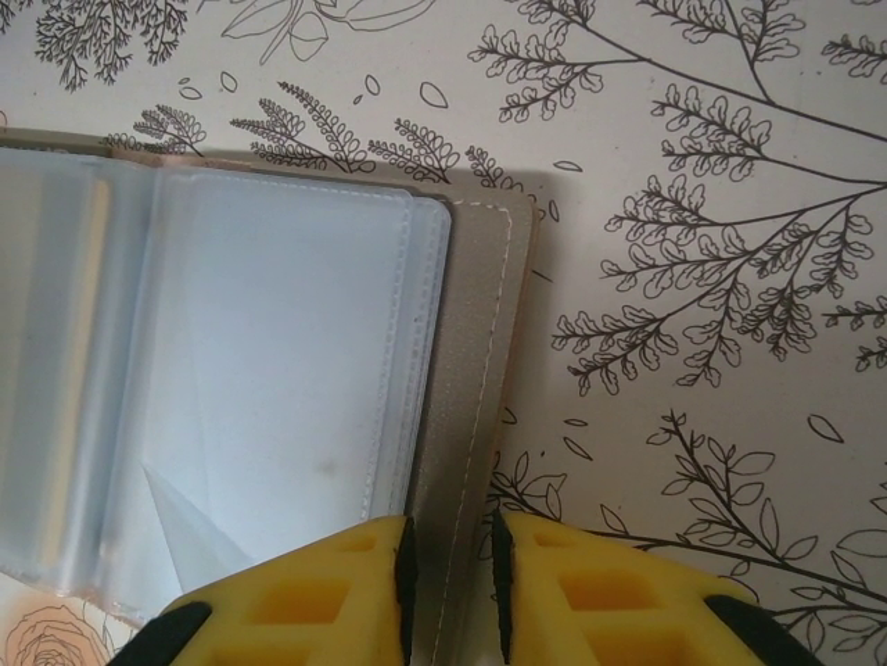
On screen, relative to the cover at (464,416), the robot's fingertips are lower.
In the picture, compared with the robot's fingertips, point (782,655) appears lower.
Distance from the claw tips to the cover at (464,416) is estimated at 21 millimetres.
